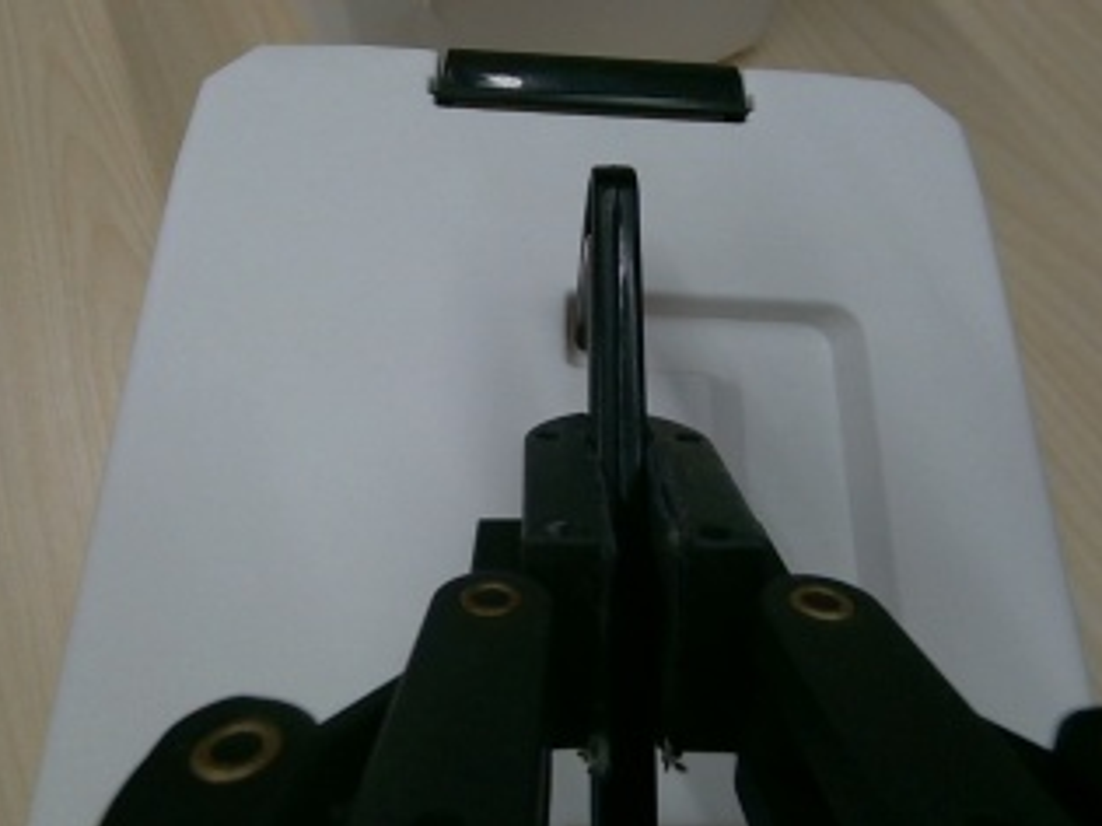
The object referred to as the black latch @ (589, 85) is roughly 6.7 centimeters long.
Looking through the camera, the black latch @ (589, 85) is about 16.5 centimeters away.
